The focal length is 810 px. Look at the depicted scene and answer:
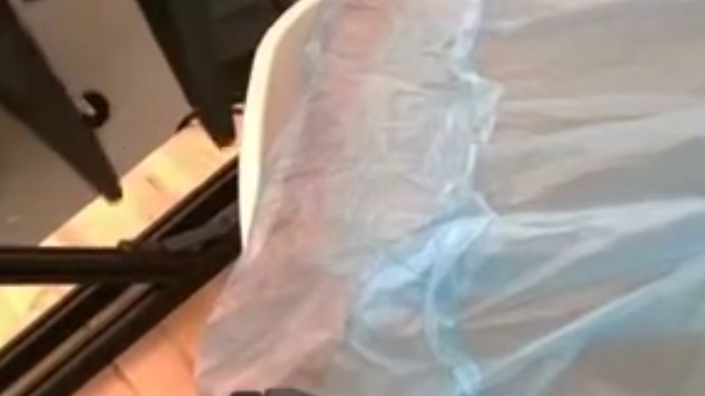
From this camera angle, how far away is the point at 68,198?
218.2cm

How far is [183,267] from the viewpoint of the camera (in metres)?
0.575

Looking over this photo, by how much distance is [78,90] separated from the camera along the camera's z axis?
8.719 feet

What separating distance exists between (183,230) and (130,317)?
8.9 cm

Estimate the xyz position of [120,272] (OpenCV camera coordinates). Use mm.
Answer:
(-162, 51, 543)

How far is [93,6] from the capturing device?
3.127 meters

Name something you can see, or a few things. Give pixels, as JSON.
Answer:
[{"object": "blue liner", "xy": [232, 369]}]

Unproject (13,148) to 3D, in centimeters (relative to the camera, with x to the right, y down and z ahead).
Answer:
(-110.0, -17.1, 249.3)

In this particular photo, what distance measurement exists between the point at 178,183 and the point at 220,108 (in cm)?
45.7

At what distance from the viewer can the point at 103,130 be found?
7.937 feet

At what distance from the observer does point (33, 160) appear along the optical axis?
2397 mm

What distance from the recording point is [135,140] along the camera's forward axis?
2.308 meters

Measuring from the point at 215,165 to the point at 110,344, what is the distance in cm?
19.3

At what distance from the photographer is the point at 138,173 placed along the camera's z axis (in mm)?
722
